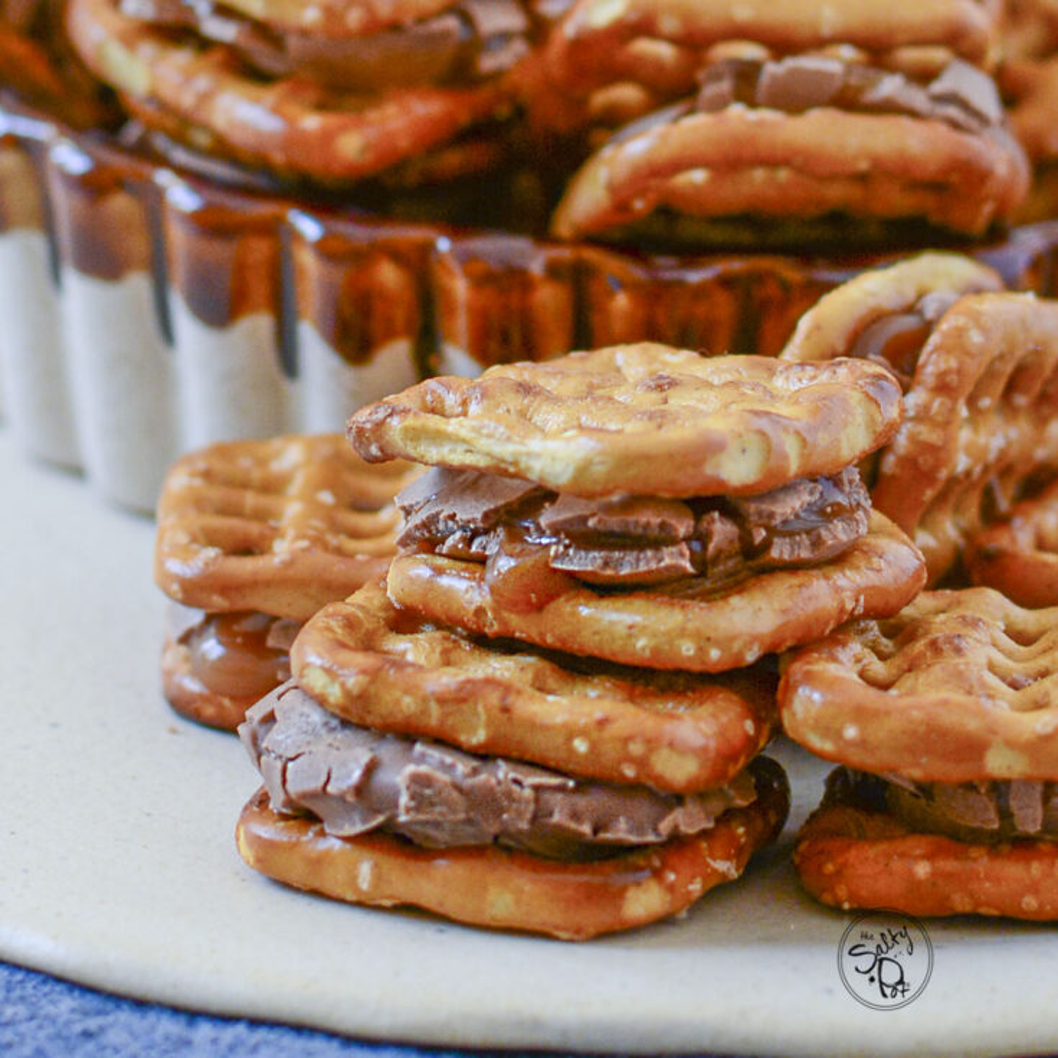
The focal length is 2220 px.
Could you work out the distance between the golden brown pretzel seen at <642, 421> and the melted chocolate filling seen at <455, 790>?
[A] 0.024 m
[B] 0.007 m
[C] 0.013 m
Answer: A
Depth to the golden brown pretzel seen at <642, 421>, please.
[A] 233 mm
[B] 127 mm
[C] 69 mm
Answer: B
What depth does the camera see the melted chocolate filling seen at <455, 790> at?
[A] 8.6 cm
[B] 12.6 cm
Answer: B
